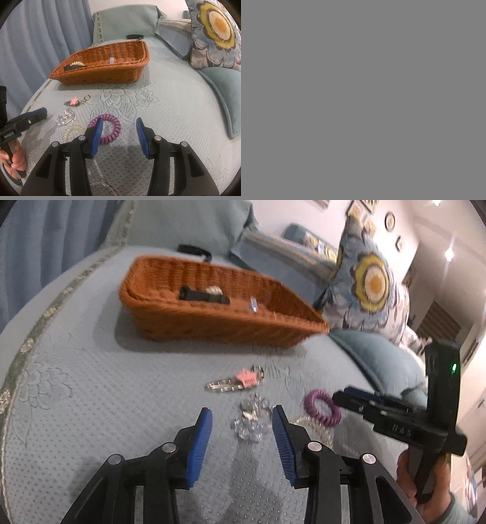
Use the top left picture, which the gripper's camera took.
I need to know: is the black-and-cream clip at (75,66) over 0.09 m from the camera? yep
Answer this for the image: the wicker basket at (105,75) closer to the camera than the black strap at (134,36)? yep
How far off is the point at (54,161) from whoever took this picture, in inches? Its depth is about 1.7 in.
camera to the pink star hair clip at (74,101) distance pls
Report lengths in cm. Around 18.8 cm.
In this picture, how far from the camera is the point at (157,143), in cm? Around 6.9 cm.
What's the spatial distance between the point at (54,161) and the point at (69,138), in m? Somewhere around 0.106 m.
